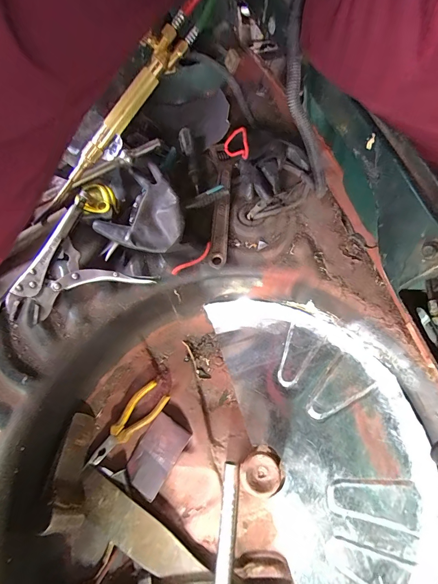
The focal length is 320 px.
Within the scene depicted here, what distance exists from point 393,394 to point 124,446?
1.494ft

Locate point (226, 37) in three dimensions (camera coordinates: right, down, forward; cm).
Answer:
(1.5, -51.1, 64.0)

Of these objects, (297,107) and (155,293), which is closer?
(297,107)

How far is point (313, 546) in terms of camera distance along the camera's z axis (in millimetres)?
464

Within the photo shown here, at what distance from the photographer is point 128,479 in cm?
50.6

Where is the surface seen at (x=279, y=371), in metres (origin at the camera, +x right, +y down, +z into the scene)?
(0.107, 0.140, 0.564)

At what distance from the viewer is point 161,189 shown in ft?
1.649

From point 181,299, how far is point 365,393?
352mm

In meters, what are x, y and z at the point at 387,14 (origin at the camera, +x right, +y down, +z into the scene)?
(0.116, -0.191, 0.219)

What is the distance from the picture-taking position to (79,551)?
1.544 feet

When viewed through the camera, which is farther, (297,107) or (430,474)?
(430,474)

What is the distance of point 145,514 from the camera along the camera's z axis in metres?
0.484

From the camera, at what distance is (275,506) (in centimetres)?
48.3

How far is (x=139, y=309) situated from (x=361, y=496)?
44.9 centimetres

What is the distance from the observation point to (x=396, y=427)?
0.508 m

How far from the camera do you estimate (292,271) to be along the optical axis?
1.681ft

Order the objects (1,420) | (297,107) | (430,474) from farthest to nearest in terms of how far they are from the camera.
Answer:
(430,474), (1,420), (297,107)

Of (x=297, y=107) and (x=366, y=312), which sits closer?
(x=297, y=107)

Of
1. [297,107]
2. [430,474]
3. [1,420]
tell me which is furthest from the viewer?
[430,474]

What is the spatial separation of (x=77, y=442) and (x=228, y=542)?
275 mm

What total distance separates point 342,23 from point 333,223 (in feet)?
1.057

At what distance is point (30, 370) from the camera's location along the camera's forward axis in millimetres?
454

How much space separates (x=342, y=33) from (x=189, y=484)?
23.08 inches
